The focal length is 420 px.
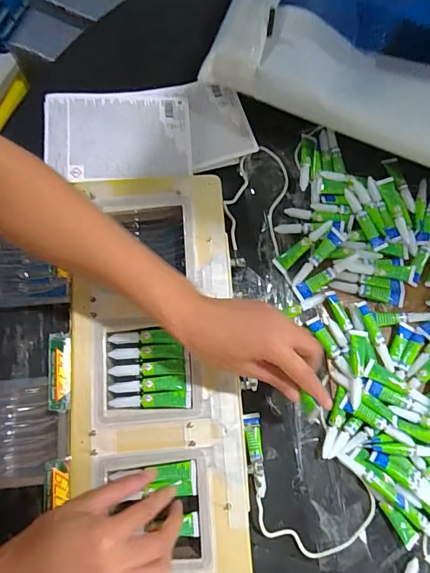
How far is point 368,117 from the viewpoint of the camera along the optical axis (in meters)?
0.452

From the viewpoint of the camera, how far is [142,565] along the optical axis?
13.25 inches

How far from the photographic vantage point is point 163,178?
48.9 centimetres

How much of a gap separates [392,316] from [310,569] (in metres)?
0.277

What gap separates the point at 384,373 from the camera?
448 mm

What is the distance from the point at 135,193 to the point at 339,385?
31.1 centimetres

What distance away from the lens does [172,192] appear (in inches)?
19.03

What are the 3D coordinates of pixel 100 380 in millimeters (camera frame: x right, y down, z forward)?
(-116, 96, 437)

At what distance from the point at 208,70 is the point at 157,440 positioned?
16.11 inches

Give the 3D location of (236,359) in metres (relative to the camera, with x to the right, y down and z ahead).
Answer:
(0.019, 0.061, 0.353)

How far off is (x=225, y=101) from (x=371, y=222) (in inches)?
9.49

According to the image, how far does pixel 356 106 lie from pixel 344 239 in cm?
14.4

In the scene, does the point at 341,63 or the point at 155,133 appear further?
the point at 155,133

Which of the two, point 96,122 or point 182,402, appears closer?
point 182,402

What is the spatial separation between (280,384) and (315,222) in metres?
0.222

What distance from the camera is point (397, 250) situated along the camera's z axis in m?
0.486

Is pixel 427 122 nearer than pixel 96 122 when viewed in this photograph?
Yes

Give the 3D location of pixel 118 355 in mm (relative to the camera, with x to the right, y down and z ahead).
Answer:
(-99, 72, 443)

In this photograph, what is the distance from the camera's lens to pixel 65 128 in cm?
51.6

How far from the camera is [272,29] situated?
17.47 inches

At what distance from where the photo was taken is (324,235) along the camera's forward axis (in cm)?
48.5
